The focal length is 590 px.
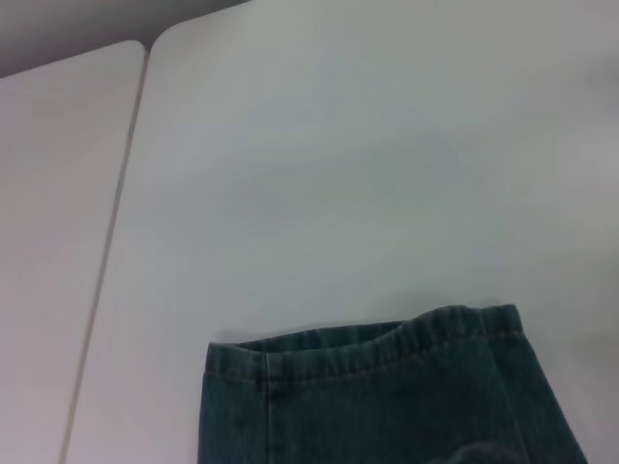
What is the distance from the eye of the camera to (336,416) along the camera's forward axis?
1.109 feet

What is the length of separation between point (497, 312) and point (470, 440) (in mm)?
69

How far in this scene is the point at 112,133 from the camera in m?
0.538

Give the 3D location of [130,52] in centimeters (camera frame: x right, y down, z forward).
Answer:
(-16.9, -18.0, 58.3)

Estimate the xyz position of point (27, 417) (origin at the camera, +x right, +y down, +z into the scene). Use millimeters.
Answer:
(-200, 132, 432)

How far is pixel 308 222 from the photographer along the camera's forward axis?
41.1 centimetres

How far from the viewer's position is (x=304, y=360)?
1.181ft

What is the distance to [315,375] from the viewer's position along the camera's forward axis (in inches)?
13.88

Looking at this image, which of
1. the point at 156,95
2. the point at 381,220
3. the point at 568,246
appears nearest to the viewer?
the point at 568,246

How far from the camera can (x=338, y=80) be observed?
0.459 m

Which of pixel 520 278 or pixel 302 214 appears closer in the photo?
pixel 520 278

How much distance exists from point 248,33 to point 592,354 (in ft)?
1.253

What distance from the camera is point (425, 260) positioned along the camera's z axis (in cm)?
36.4

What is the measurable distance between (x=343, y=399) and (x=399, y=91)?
22.4 centimetres

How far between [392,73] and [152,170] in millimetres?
211

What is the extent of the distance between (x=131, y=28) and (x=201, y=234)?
0.291 meters

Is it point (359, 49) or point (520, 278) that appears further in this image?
point (359, 49)

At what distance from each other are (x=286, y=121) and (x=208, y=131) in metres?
0.072

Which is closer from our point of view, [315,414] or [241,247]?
[315,414]

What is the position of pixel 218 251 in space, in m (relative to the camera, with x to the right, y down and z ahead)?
(-0.062, 0.012, 0.432)

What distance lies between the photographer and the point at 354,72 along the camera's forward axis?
0.456 m

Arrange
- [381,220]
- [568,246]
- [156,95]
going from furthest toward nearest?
[156,95]
[381,220]
[568,246]

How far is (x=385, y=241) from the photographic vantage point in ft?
1.248
